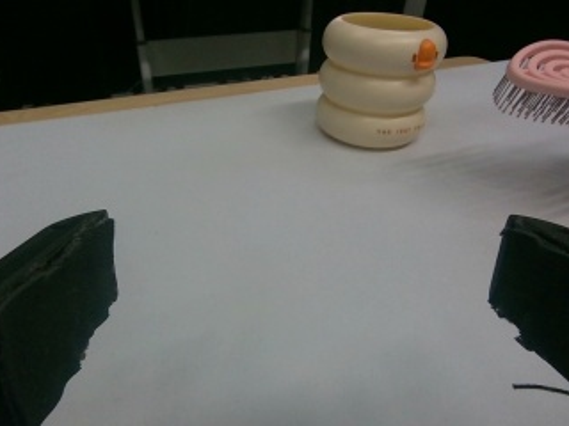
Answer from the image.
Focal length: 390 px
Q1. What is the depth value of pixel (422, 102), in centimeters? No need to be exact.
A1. 33 centimeters

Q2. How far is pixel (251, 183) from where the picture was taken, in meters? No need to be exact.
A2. 0.30 meters

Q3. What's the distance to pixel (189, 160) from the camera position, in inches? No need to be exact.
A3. 13 inches

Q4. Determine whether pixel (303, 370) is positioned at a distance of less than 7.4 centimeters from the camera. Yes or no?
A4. No

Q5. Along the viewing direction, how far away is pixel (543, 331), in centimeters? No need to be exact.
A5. 8 centimeters

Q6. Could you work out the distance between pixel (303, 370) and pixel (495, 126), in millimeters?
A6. 354 millimeters

